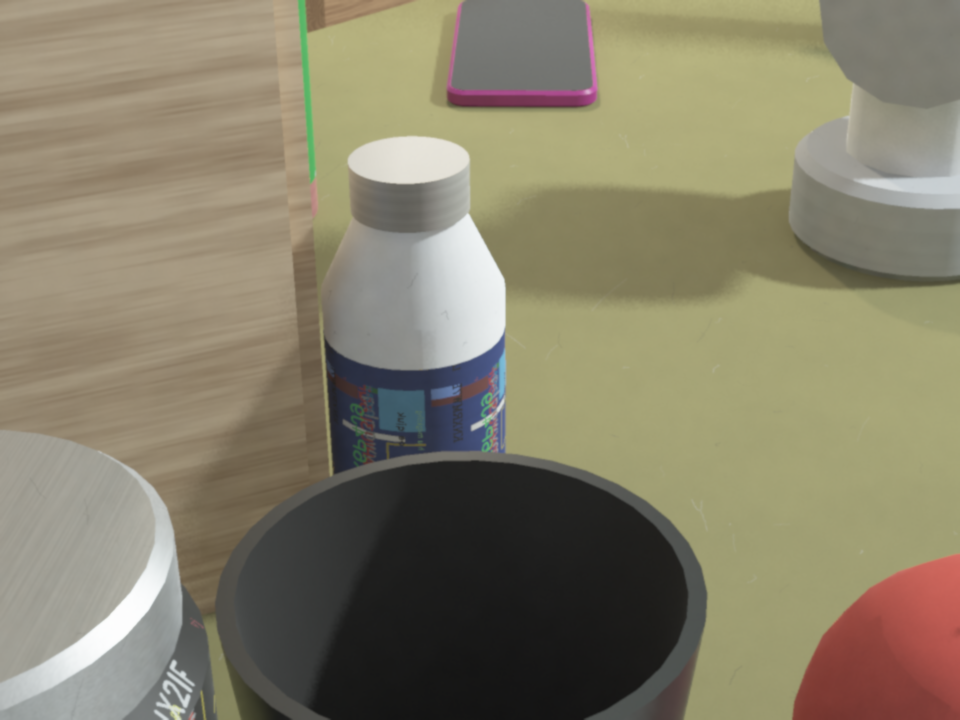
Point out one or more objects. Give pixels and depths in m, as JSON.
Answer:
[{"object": "bottle", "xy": [412, 312], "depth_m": 0.384}]

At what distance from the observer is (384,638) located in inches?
11.61

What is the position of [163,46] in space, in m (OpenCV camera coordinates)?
(-0.069, -0.068, 0.341)

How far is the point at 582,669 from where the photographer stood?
292 mm

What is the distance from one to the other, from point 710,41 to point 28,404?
536 millimetres

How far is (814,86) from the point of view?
0.760 m

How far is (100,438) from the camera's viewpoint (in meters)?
0.379

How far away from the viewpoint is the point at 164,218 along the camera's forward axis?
359mm

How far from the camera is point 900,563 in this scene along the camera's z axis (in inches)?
17.00

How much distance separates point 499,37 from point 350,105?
10.3 centimetres

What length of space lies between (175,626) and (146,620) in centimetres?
1.1

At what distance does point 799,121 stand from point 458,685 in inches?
18.70

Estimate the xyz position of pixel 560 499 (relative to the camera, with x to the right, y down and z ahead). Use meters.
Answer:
(0.014, 0.025, 0.282)

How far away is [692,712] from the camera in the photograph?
1.251ft

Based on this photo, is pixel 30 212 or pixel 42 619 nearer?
pixel 42 619

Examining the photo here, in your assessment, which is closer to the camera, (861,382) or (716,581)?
(716,581)

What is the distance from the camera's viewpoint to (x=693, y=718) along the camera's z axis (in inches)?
14.94

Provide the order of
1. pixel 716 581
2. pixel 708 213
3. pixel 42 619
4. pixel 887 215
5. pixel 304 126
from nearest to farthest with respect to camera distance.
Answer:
pixel 42 619
pixel 304 126
pixel 716 581
pixel 887 215
pixel 708 213
